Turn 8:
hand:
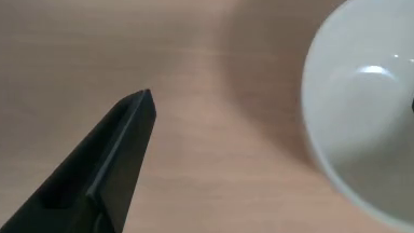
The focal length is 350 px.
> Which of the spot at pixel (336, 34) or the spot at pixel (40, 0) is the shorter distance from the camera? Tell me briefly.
It looks like the spot at pixel (336, 34) is nearer.
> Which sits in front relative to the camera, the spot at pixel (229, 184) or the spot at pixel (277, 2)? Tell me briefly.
That would be the spot at pixel (229, 184).
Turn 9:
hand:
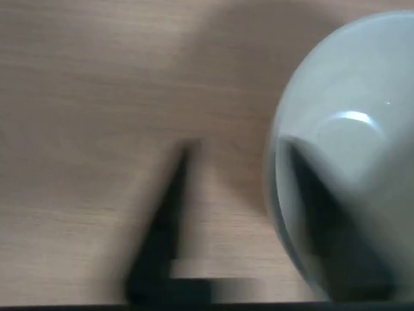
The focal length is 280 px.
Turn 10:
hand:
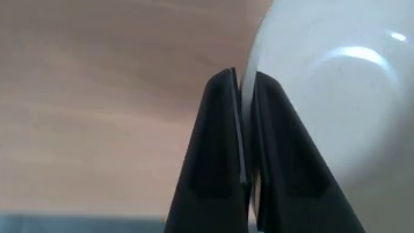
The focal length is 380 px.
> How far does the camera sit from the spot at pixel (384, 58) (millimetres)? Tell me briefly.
The depth is 158 mm.
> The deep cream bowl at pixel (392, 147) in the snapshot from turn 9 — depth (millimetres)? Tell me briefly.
Maybe 138 mm.
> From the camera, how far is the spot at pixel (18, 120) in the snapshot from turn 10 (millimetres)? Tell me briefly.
Somewhere near 217 mm.
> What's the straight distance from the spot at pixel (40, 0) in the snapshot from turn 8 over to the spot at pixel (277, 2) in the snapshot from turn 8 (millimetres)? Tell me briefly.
It comes to 161 mm.
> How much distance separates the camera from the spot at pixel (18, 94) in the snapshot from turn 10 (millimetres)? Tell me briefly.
It's roughly 220 mm from the lens.
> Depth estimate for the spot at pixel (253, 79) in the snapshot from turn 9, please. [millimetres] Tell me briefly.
Around 167 mm.
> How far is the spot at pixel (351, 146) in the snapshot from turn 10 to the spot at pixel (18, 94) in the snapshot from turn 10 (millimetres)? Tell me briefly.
About 182 mm, straight-line.
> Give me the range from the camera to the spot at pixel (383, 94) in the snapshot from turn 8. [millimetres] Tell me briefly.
Maybe 230 mm.
